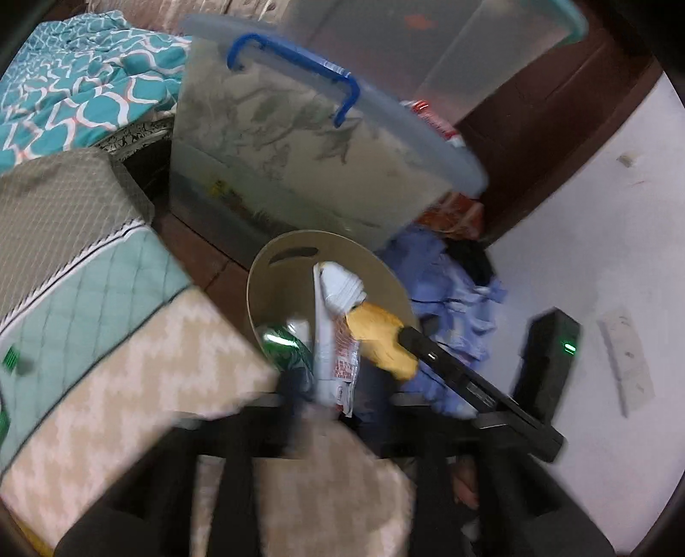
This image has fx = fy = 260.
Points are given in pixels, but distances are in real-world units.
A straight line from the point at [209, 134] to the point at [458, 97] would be 331 millimetres long.
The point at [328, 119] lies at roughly 235 millimetres from the camera.
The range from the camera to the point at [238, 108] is 250 millimetres.
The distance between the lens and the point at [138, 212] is 188 millimetres.
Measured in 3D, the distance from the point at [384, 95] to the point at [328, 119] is 67 millimetres.
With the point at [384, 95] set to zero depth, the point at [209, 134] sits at 94 millimetres.
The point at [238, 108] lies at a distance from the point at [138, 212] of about 175 millimetres.
